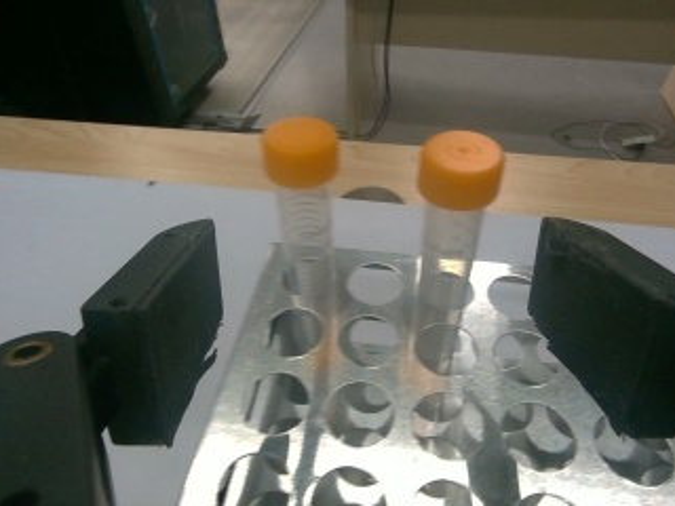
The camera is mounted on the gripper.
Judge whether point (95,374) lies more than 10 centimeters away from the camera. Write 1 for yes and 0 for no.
0
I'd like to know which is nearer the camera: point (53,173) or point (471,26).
point (53,173)
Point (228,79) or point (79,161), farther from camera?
point (228,79)
